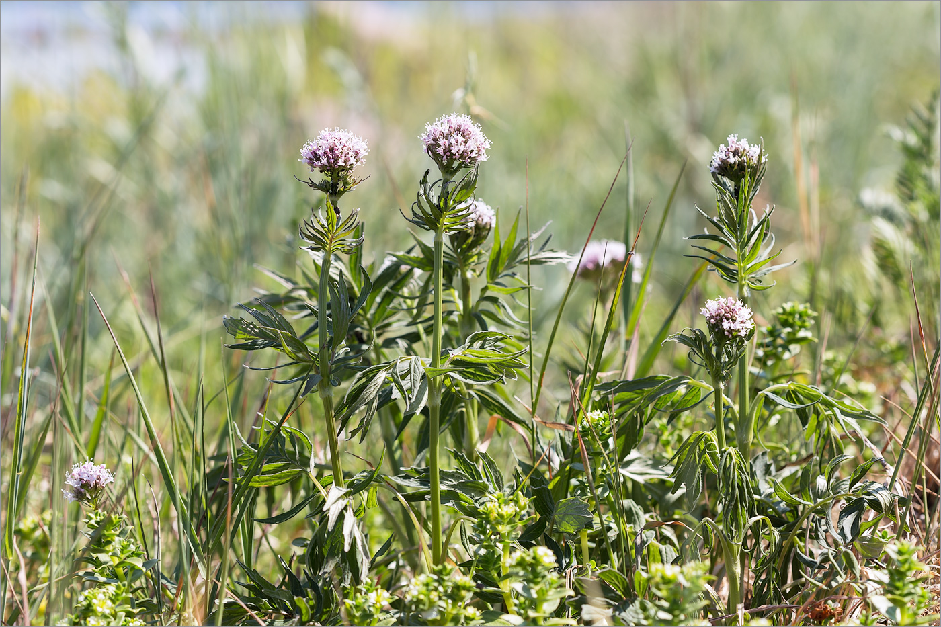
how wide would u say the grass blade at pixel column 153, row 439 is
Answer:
0.5 centimeters
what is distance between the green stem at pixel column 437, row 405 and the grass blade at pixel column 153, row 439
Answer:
19.7 centimeters
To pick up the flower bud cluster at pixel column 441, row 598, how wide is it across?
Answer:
4.9 centimeters
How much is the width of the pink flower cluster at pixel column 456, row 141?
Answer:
4.5 centimeters
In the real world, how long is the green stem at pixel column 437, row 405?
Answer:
25.9 centimeters
